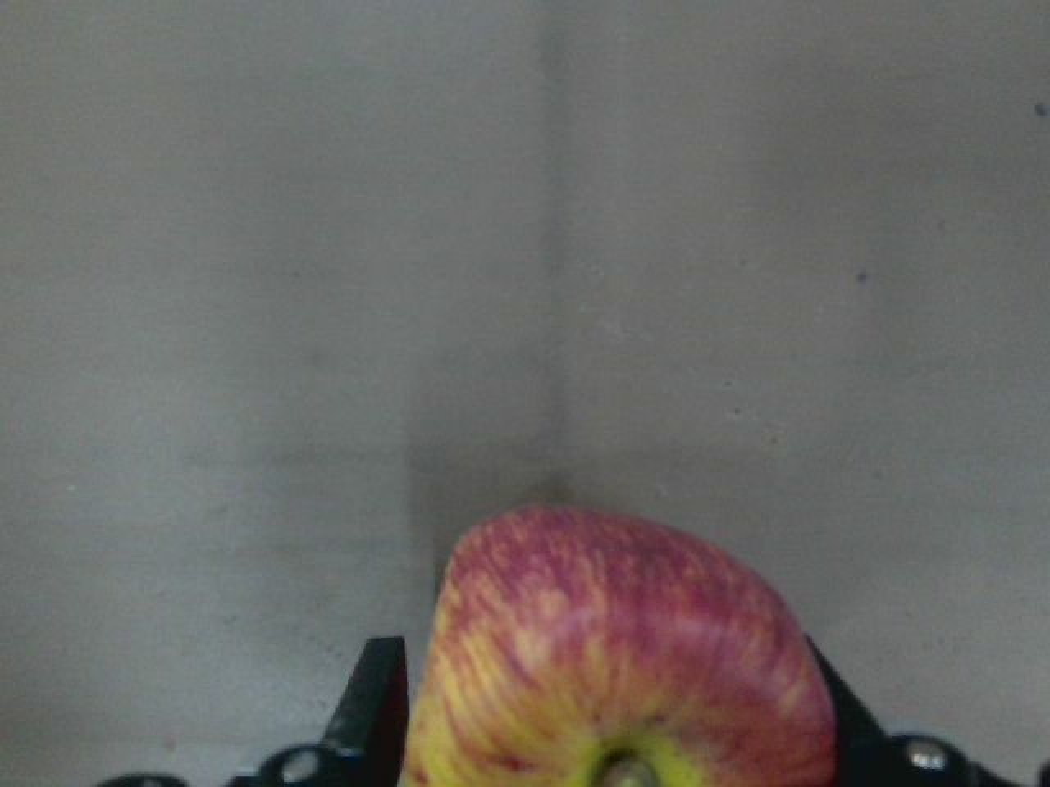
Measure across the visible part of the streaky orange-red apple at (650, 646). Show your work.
True span ≈ 5.5 cm
Edges: (429, 646), (809, 646)
Span in the image = 809 - 429 = 380 px
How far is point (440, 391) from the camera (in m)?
0.159
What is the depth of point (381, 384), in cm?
15.9
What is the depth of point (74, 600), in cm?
16.6
